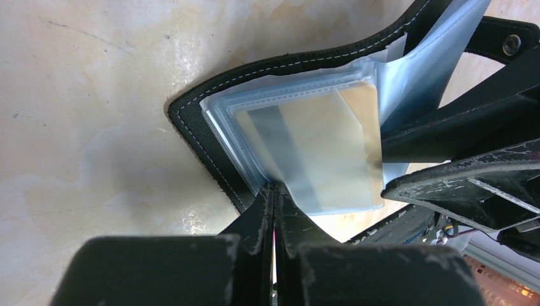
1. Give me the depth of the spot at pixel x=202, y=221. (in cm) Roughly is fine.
~14 centimeters
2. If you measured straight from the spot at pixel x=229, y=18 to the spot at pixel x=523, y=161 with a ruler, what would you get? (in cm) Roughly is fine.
~12 centimeters
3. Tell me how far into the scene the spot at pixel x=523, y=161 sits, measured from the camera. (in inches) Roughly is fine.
~4 inches
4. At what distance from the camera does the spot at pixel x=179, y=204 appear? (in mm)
~126 millimeters
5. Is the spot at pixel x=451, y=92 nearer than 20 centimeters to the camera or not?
no
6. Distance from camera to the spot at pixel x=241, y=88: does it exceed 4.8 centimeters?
yes
